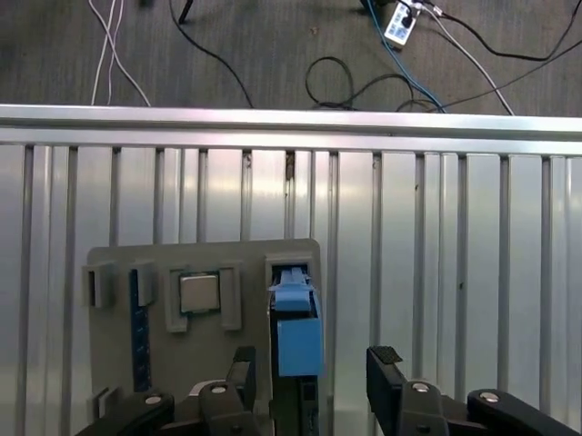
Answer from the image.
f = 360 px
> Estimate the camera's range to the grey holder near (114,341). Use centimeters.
The grey holder near (114,341) sits about 31.8 cm away.
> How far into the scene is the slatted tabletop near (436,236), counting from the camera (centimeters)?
Approximately 33.3 cm.
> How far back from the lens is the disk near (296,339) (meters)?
The disk near (296,339) sits about 0.169 m away.
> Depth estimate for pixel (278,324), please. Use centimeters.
16.9 cm.
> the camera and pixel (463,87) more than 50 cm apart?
yes
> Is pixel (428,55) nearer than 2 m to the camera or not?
yes
